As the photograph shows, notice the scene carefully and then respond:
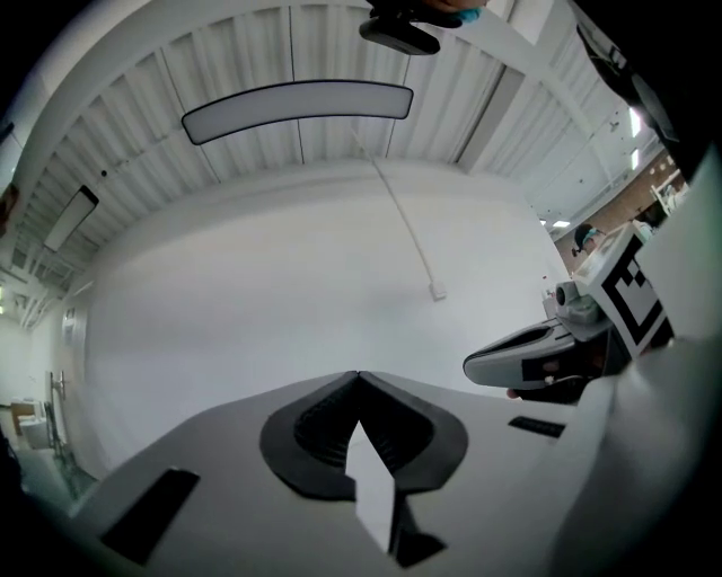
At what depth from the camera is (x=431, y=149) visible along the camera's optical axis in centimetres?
115.9

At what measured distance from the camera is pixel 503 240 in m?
1.01

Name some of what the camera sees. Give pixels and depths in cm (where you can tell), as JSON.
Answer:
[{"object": "small box", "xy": [439, 294], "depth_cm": 78.4}, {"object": "long lamp", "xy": [296, 107]}, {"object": "ribbed ceiling", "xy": [137, 136]}, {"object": "thin cable", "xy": [410, 229]}, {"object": "plain white wall", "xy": [261, 305], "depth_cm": 68.4}]

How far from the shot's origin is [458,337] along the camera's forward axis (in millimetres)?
726

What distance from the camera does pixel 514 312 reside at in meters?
0.81

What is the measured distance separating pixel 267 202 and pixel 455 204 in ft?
4.11

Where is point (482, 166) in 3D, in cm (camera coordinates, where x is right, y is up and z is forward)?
(116.3, 117.6, 120.5)

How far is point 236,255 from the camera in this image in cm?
75.5

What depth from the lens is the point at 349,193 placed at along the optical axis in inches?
38.35

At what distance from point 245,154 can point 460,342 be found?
1.75 m

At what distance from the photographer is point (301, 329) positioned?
67.0 centimetres

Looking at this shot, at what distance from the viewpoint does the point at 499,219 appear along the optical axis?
1.09 m

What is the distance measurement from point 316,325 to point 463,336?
2.230 ft

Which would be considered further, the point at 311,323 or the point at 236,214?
the point at 236,214

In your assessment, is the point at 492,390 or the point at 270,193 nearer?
the point at 492,390

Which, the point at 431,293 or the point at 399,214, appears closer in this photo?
the point at 431,293

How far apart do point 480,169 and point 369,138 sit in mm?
1114

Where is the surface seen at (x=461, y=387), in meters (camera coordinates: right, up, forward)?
(0.465, -0.448, 0.648)
